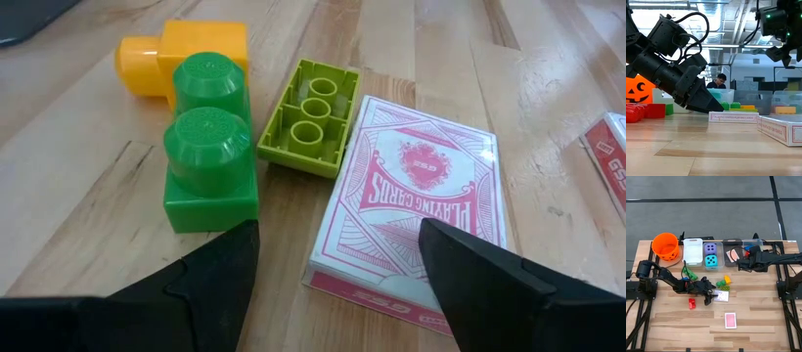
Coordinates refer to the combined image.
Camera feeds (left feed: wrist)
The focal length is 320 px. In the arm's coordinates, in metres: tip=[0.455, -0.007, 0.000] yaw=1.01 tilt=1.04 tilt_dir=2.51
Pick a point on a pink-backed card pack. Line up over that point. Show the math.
Pink-backed card pack: pixel (416, 211)
Where the gripper would land: (344, 234)
Error right in the picture ~ 0.025 m
Error up in the picture ~ 0.007 m
Picture right, in the arm's axes = (cos(yaw), sin(yaw)) = (cos(1.01), sin(1.01)) = (0.532, 0.847)
Picture up, in the arm's axes = (-sin(yaw), cos(yaw)) = (-0.847, 0.532)
Move = error right * picture right + error up * picture up = 0.025 * (0.532, 0.847) + 0.007 * (-0.847, 0.532) = (0.007, 0.025) m
Goal = tip + move = (0.455, -0.007) + (0.007, 0.025) = (0.462, 0.018) m
Distance to move = sqrt(0.007**2 + 0.025**2) = 0.026 m
Lined up to begin with (within 0.02 m)? 0.026 >= 0.02, so no
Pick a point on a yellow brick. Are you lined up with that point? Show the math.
Yellow brick: pixel (207, 37)
Where the gripper would land: (344, 234)
Error right in the picture ~ -0.058 m
Error up in the picture ~ 0.074 m
Picture right, in the arm's axes = (cos(yaw), sin(yaw)) = (cos(1.01), sin(1.01)) = (0.532, 0.847)
Picture up, in the arm's axes = (-sin(yaw), cos(yaw)) = (-0.847, 0.532)
Move = error right * picture right + error up * picture up = -0.058 * (0.532, 0.847) + 0.074 * (-0.847, 0.532) = (-0.094, -0.010) m
Goal = tip + move = (0.455, -0.007) + (-0.094, -0.010) = (0.361, -0.017) m
Distance to move = sqrt((-0.094)**2 + (-0.010)**2) = 0.095 m
Lined up (within 0.02 m)? 0.095 >= 0.02, so no
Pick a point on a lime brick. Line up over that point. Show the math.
Lime brick: pixel (310, 115)
Where the gripper would land: (344, 234)
Error right in the picture ~ -0.014 m
Error up in the picture ~ 0.044 m
Picture right, in the arm's axes = (cos(yaw), sin(yaw)) = (cos(1.01), sin(1.01)) = (0.532, 0.847)
Picture up, in the arm's axes = (-sin(yaw), cos(yaw)) = (-0.847, 0.532)
Move = error right * picture right + error up * picture up = -0.014 * (0.532, 0.847) + 0.044 * (-0.847, 0.532) = (-0.045, 0.012) m
Goal = tip + move = (0.455, -0.007) + (-0.045, 0.012) = (0.410, 0.005) m
Distance to move = sqrt((-0.045)**2 + 0.012**2) = 0.047 m
Lined up to begin with (within 0.02 m)? 0.047 >= 0.02, so no
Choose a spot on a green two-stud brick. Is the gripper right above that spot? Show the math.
Green two-stud brick: pixel (208, 147)
Where the gripper would land: (344, 234)
Error right in the picture ~ -0.045 m
Error up in the picture ~ 0.012 m
Picture right, in the arm's axes = (cos(yaw), sin(yaw)) = (cos(1.01), sin(1.01)) = (0.532, 0.847)
Picture up, in the arm's axes = (-sin(yaw), cos(yaw)) = (-0.847, 0.532)
Move = error right * picture right + error up * picture up = -0.045 * (0.532, 0.847) + 0.012 * (-0.847, 0.532) = (-0.034, -0.032) m
Goal = tip + move = (0.455, -0.007) + (-0.034, -0.032) = (0.421, -0.039) m
Distance to move = sqrt((-0.034)**2 + (-0.032)**2) = 0.047 m
Lined up (within 0.02 m)? 0.047 >= 0.02, so no
